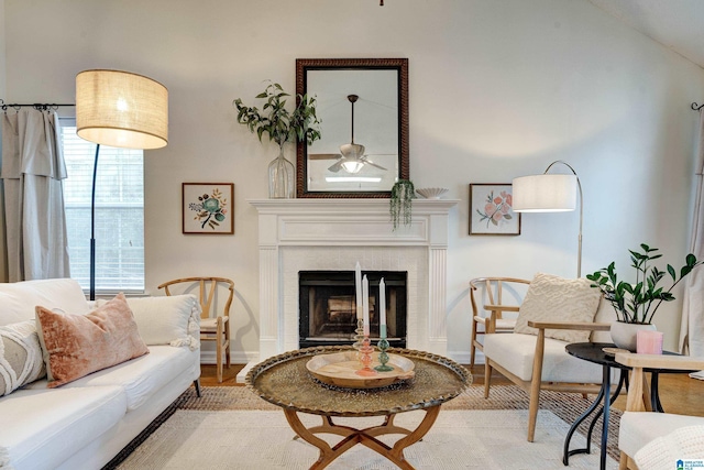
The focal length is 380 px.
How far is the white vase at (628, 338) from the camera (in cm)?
173.0
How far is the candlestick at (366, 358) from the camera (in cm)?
167.1
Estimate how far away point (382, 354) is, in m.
1.686
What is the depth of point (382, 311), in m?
1.585
